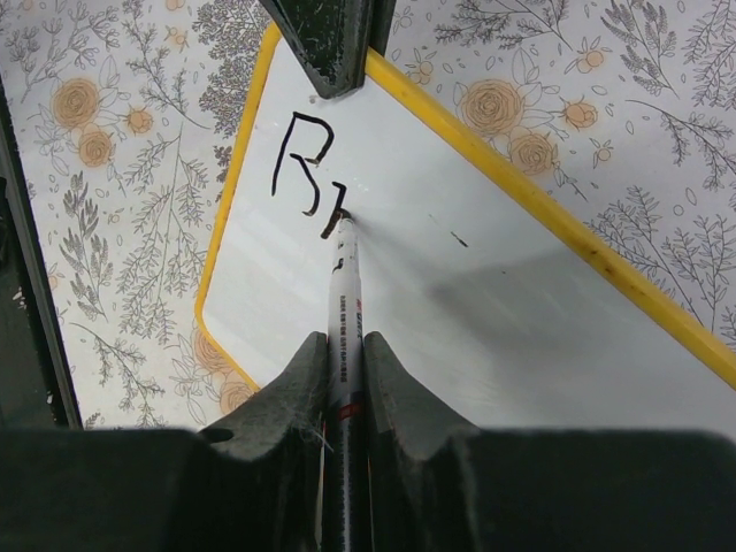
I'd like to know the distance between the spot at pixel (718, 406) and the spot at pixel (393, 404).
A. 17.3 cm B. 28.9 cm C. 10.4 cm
C

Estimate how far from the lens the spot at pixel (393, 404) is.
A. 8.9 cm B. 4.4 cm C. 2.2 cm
A

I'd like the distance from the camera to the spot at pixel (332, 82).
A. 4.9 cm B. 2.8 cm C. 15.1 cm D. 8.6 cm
C

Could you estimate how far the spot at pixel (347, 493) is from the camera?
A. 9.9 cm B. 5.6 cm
A

